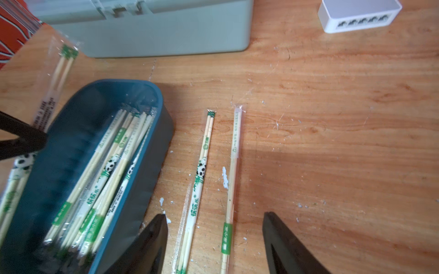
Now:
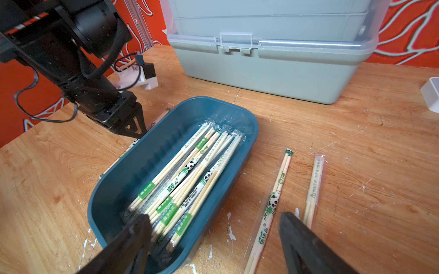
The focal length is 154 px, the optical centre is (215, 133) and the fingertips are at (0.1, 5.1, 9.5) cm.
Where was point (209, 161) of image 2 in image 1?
[129, 153]
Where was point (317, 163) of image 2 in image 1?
[235, 116]
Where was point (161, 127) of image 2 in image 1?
[60, 134]
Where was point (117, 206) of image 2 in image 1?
[28, 247]
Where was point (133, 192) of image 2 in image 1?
[47, 222]
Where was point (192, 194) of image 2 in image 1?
[118, 196]
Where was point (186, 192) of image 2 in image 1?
[109, 196]
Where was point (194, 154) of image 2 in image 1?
[113, 151]
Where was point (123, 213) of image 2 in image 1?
[37, 251]
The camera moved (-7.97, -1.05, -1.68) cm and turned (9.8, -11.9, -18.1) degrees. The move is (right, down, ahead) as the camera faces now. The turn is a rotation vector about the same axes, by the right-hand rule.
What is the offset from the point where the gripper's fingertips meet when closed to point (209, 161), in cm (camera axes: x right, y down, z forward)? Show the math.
In image 1: (129, 153)
Lens distortion: small
Corrected for the turn = (129, 153) rotated by (-9.8, 11.9, 18.1) degrees = (160, 156)
Parallax in x = 160 - 209 = -49 px
Pixels from centre = 160 - 215 = -55 px
Depth = (focal length * move right - pixels from centre * move ahead) / parallax = (154 * (-7.97) - (-55) * (-1.68)) / (-49) = (-1227.38 - 92.4) / (-49) = -1319.78 / (-49) = 26.9 cm
Right of the camera ≈ -1.0 cm
Down from the camera ≈ 4.5 cm
Offset = (right, down, depth) - fingertips = (-1.0, 4.5, 26.9) - (0.1, 5.1, 9.5) = (-1.1, -0.6, 17.4) cm
Between the fingers? no
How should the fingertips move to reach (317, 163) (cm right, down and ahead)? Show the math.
In image 1: (235, 116)
Lens distortion: small
Corrected for the turn = (235, 116) rotated by (-9.8, 11.9, 18.1) degrees = (269, 155)
Parallax in x = 269 - 317 = -48 px
Pixels from centre = 269 - 215 = 54 px
Depth = (focal length * move right - pixels from centre * move ahead) / parallax = (154 * (-7.97) - 54 * (-1.68)) / (-48) = (-1227.38 - (-90.72)) / (-48) = -1136.66 / (-48) = 23.7 cm
Right of the camera ≈ 15.7 cm
Down from the camera ≈ 4.3 cm
Offset = (right, down, depth) - fingertips = (15.7, 4.3, 23.7) - (0.1, 5.1, 9.5) = (15.6, -0.8, 14.2) cm
Between the fingers? no
